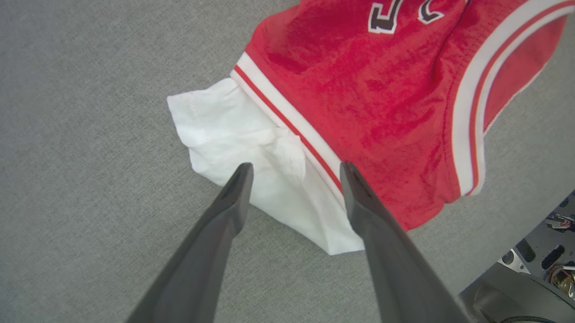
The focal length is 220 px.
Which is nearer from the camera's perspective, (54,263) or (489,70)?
(489,70)

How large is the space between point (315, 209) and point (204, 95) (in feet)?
0.35

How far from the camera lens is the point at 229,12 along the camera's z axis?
0.15 m

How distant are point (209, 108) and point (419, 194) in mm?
157

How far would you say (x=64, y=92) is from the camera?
15.7cm

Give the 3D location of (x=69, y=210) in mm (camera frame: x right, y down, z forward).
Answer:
(-165, 43, 158)

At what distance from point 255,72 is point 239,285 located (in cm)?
15.5

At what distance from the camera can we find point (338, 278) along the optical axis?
0.551 ft

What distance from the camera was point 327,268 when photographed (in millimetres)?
166

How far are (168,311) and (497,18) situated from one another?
0.22 meters

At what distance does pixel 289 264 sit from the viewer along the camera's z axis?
0.537 feet

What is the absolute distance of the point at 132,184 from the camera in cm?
15.7

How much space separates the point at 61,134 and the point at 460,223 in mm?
315

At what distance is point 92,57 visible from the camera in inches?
6.17

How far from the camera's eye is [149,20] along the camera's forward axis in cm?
15.6

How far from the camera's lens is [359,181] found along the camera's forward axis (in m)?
0.09

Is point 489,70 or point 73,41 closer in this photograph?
point 489,70

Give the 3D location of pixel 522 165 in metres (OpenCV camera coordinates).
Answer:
(0.190, 0.009, 0.170)

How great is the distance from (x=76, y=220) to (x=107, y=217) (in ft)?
0.09

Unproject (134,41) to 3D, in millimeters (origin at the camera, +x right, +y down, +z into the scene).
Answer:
(-112, -83, 156)
